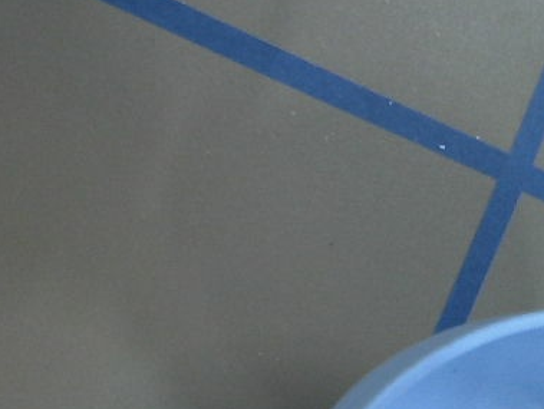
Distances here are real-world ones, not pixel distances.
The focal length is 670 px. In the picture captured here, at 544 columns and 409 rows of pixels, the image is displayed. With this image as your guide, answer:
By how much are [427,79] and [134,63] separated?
9.8 cm

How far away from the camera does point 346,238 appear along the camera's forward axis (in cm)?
23.0

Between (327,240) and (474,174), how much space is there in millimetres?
57

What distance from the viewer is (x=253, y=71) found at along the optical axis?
222 millimetres

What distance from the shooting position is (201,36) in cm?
21.8

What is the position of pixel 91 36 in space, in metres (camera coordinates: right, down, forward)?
(-0.057, -0.053, 0.211)

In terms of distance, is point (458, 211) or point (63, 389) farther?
point (458, 211)

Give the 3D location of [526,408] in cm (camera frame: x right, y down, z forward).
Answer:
(7.7, 6.2, 20.4)

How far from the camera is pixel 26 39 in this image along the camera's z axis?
207 millimetres

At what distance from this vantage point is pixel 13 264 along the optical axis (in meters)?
0.208

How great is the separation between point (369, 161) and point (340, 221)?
0.074ft

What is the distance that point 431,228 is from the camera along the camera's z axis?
236 mm

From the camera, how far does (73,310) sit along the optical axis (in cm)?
21.2

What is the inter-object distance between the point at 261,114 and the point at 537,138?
0.322ft

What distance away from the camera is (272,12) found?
0.223 m

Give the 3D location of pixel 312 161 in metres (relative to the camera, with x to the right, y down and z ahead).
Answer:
(0.013, -0.014, 0.227)

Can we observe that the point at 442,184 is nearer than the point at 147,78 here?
No

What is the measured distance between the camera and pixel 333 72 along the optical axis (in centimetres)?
22.7

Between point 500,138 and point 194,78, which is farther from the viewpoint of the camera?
point 500,138

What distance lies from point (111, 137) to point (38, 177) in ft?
0.087

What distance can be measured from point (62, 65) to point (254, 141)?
66 millimetres
